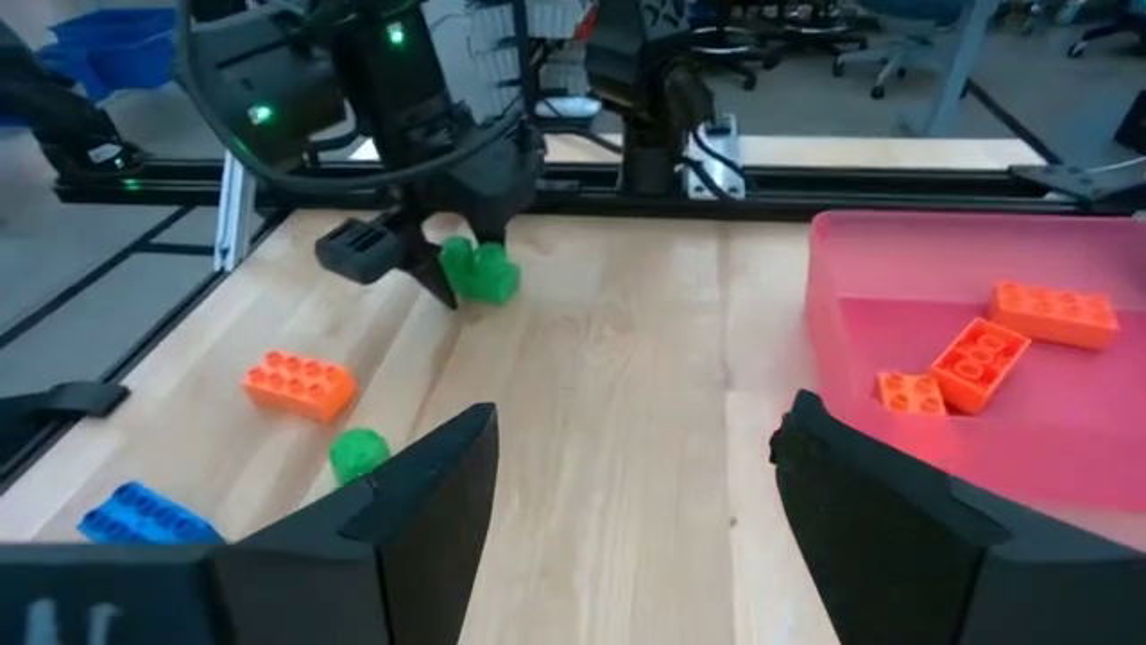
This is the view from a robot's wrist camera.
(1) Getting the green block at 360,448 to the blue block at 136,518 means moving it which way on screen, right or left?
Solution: left
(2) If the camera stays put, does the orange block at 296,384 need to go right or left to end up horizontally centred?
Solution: right
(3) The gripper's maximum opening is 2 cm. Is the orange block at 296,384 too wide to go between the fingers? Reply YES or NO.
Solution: YES
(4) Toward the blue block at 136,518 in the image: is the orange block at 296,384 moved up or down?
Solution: down
